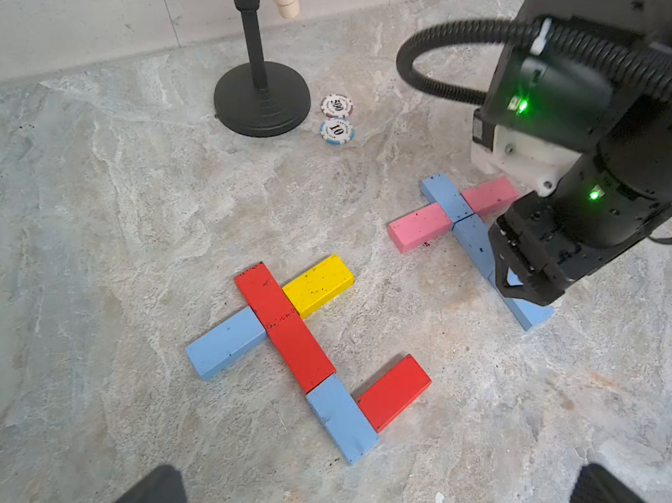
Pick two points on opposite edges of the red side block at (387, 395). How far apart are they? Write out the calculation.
Physical span ≈ 5.8 cm
Opposite edges: (365, 416), (419, 366)
Span in pixels = √((419 - 365)² + (416 - 366)²) = 74 px
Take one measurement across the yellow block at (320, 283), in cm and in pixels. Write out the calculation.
Physical span ≈ 5.8 cm
Opposite edges: (292, 303), (346, 266)
Span in pixels = √((346 - 292)² + (303 - 266)²) = 65 px
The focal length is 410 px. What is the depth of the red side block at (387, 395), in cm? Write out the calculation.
Depth = focal length · physical span / span in pixels = 410 · 5.8 / 74 = 32.1 cm
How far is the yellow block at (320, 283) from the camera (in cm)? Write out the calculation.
Depth = focal length · physical span / span in pixels = 410 · 5.8 / 65 = 36.6 cm
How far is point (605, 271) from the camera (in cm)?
43.0
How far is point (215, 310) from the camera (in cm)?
36.7
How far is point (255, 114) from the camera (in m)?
0.473
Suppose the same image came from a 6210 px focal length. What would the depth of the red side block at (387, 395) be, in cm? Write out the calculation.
Depth = focal length · physical span / span in pixels = 6210 · 5.8 / 74 = 486.7 cm
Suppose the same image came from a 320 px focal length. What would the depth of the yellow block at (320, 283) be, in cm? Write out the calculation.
Depth = focal length · physical span / span in pixels = 320 · 5.8 / 65 = 28.6 cm
